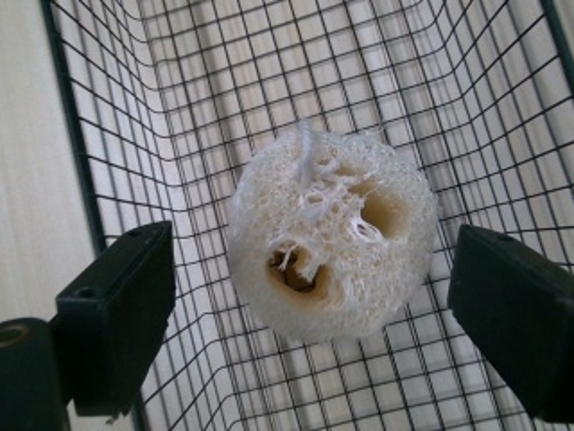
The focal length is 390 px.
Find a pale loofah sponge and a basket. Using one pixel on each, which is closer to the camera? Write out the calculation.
Pale loofah sponge: at (334, 205), depth ≈ 10.7 cm
Basket: at (194, 76), depth ≈ 20.1 cm
Compare the depths: 10.7 < 20.1
Closer: pale loofah sponge
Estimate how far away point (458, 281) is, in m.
0.094
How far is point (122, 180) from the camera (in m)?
0.203
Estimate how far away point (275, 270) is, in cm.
11.0
